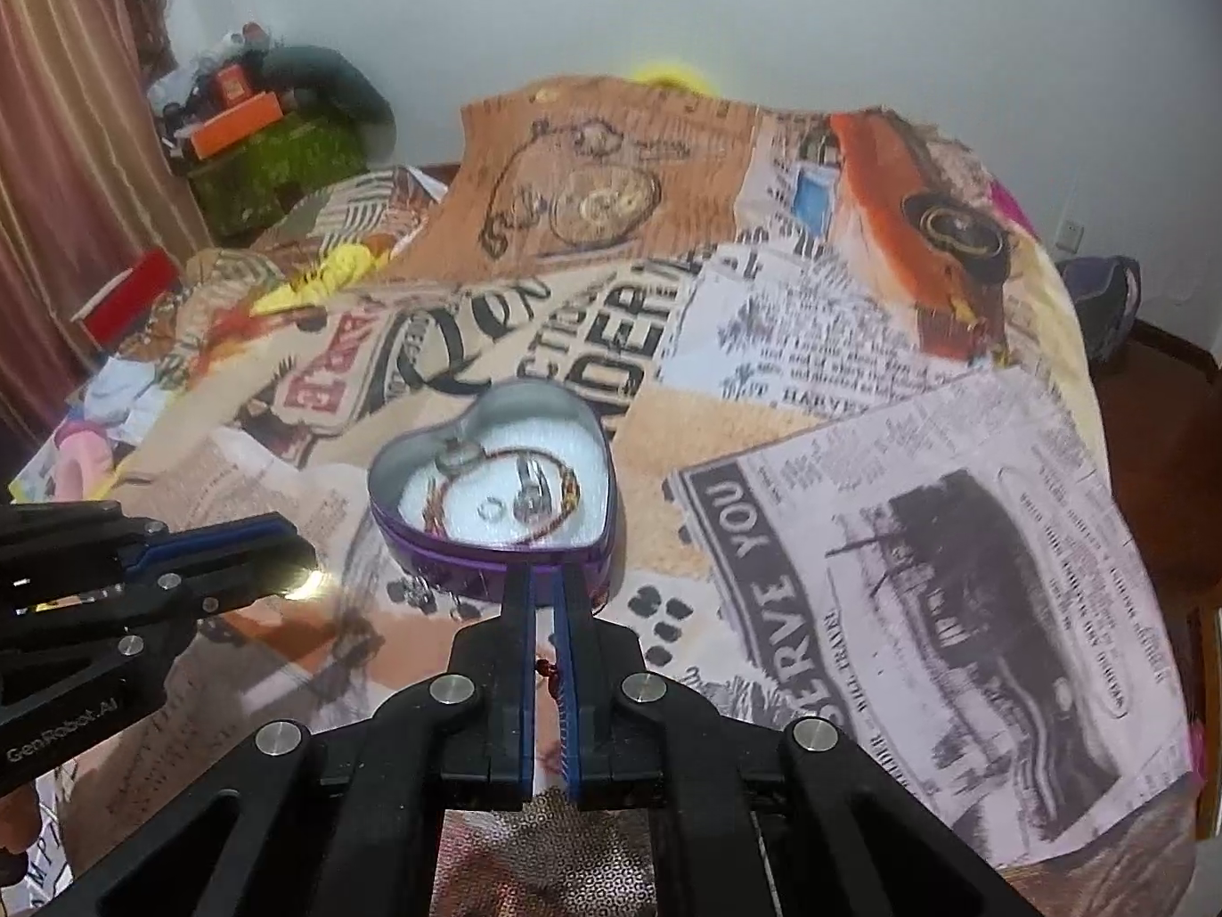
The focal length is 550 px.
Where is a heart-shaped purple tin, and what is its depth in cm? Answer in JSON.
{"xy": [503, 485], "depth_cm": 22.1}
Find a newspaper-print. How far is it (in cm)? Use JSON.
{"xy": [929, 569], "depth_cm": 17.5}
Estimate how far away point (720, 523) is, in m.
0.215
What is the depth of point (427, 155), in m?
1.618
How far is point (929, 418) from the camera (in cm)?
22.9
